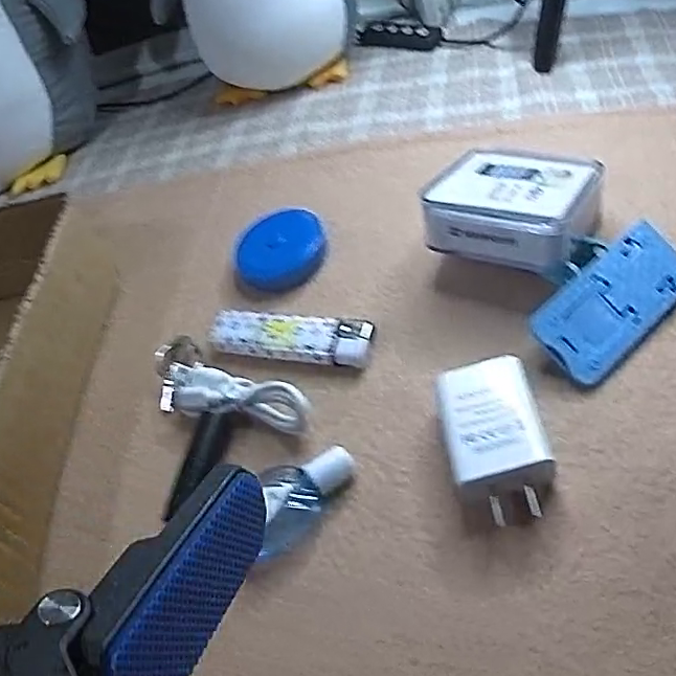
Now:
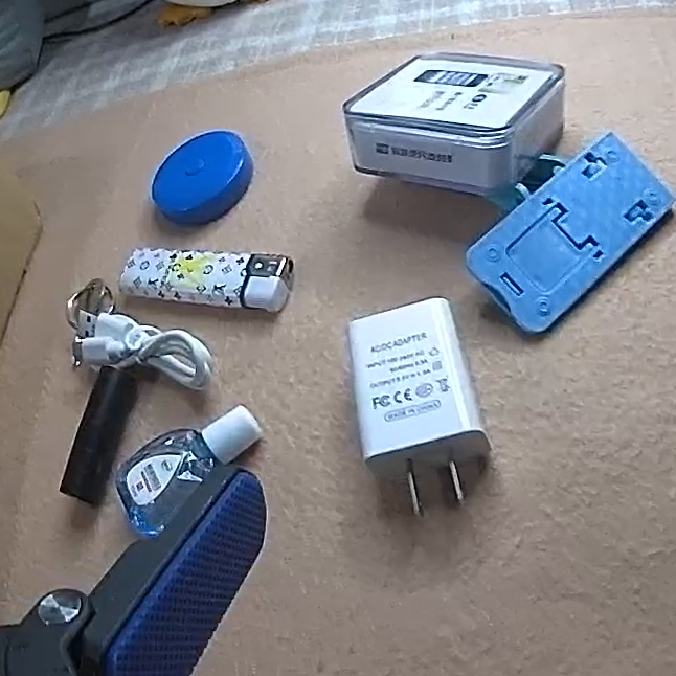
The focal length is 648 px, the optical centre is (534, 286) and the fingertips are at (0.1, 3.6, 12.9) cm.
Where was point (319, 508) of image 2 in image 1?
[409, 530]
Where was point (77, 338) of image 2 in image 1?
[170, 387]
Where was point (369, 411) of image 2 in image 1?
[460, 446]
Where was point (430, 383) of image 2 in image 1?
[509, 423]
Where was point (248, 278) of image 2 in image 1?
[337, 340]
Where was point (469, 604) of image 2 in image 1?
[542, 603]
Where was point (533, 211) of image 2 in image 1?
[582, 285]
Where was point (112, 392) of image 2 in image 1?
[212, 435]
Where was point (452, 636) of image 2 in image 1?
[529, 630]
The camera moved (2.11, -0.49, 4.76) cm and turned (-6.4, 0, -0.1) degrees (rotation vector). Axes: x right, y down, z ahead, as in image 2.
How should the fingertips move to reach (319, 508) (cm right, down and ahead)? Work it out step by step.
Match in image 1: (409, 530)
Lens distortion: too large to triangulate
Estimated depth: about 18.6 cm
Right of the camera: about -6.7 cm
Down from the camera: about 6.9 cm
Offset = (right, down, depth) - fingertips = (-6.7, 6.9, 18.6) - (0.1, 3.6, 12.9) = (-6.8, 3.3, 5.7) cm
Between the fingers? no
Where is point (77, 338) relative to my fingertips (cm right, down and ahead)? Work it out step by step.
Match in image 1: (170, 387)
Lens distortion: too large to triangulate
Estimated depth: about 21.2 cm
Right of the camera: about -18.3 cm
Down from the camera: about 2.1 cm
Offset = (right, down, depth) - fingertips = (-18.3, 2.1, 21.2) - (0.1, 3.6, 12.9) = (-18.4, -1.5, 8.3) cm
Between the fingers? no
